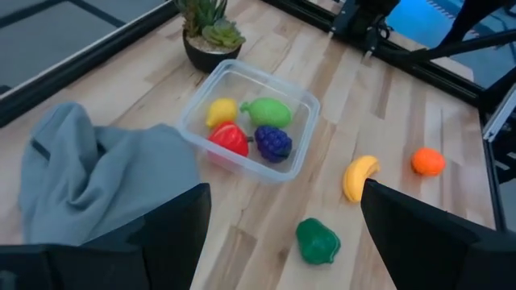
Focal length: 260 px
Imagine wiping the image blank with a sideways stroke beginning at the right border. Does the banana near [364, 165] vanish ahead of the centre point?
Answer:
yes
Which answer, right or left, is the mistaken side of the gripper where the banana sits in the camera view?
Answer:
left
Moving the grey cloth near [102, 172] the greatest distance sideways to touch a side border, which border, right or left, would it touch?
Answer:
right
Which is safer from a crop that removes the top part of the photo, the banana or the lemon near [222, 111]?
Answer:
the banana
